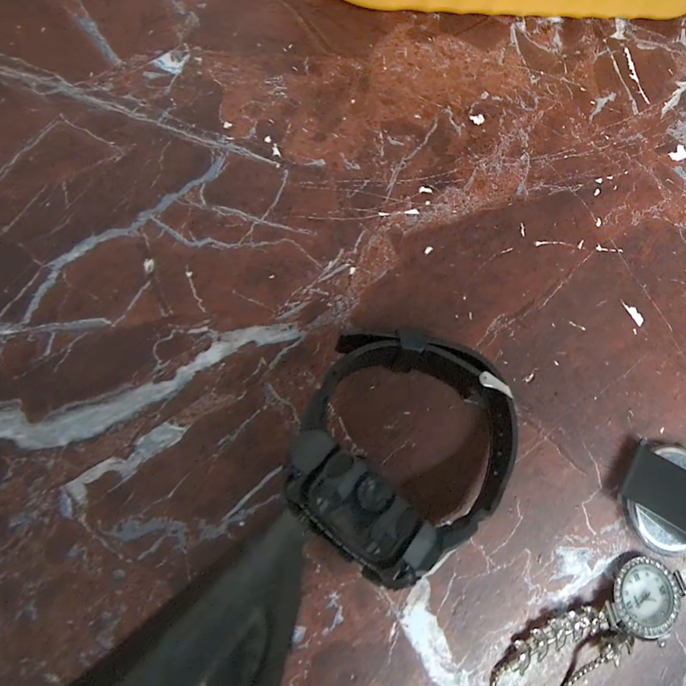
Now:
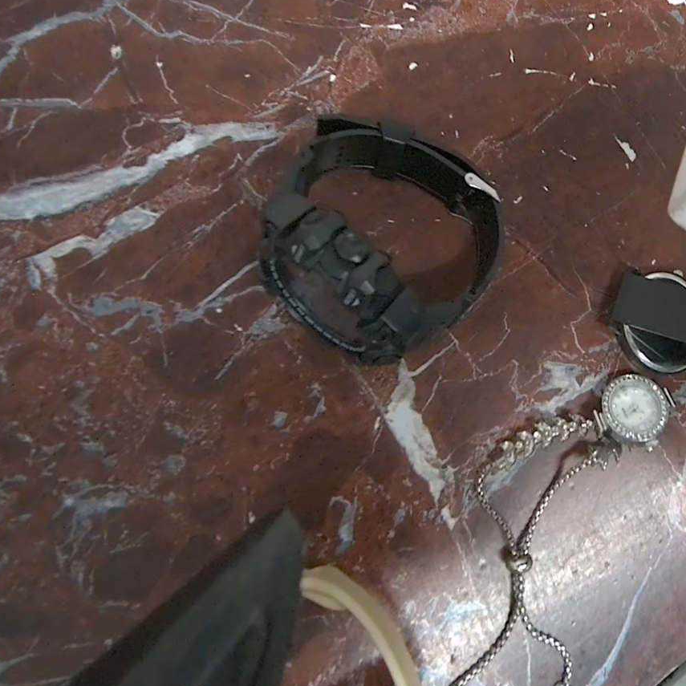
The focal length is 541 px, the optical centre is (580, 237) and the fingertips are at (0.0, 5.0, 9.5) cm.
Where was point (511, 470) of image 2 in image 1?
[525, 671]
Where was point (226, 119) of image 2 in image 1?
[251, 324]
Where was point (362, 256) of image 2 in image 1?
[384, 504]
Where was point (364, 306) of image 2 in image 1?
[386, 551]
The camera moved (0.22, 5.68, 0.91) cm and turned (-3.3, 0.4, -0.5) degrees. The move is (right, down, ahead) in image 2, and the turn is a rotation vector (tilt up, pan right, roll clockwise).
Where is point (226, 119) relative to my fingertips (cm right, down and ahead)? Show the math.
Same point in image 1: (251, 324)
Lens distortion: small, but non-square pixels can throw off triangulation
Depth by eye ≈ 19.3 cm
Right of the camera ≈ -12.6 cm
Down from the camera ≈ -3.9 cm
From the fingertips = (right, down, depth) − fingertips = (-12.6, -3.9, 19.3) − (0.0, 5.0, 9.5) = (-12.6, -8.9, 9.8) cm
Between the fingers? no
